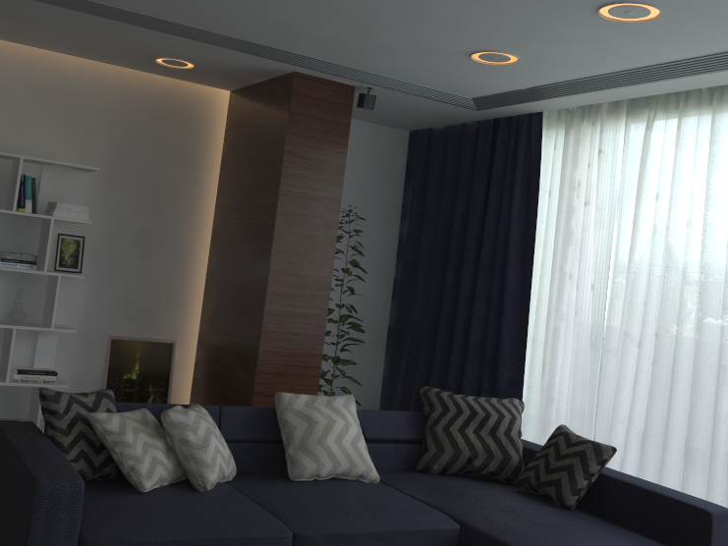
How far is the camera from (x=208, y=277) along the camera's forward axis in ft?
20.4

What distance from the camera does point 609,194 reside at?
17.5 ft

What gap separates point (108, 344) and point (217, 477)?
2513 millimetres

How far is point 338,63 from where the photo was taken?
5067 mm

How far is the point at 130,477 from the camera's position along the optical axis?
11.8 ft

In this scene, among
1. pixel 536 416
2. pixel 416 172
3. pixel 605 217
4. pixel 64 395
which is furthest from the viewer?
pixel 416 172

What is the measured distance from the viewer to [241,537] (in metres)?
3.32

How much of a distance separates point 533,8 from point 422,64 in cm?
124

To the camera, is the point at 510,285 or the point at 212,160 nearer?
the point at 510,285

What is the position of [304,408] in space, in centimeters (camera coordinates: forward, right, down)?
(434, -30, 67)

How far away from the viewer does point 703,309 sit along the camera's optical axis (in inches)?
185

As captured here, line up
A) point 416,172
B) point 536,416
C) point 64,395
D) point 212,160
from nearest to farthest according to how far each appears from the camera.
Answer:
point 64,395 → point 536,416 → point 212,160 → point 416,172

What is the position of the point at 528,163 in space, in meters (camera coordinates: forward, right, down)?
(5.95, 1.12, -0.75)

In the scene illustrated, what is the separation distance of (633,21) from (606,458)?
6.83ft

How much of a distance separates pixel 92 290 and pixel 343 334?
1814 millimetres

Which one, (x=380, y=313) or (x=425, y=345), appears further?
(x=380, y=313)

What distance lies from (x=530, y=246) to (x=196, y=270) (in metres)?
2.41

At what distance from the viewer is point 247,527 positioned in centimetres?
341

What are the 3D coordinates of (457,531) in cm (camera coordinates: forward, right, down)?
(388, 40, 112)

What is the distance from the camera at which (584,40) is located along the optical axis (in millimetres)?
4091

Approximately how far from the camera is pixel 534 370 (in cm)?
578

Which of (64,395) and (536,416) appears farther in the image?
(536,416)

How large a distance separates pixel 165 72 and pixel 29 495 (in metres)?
3.58
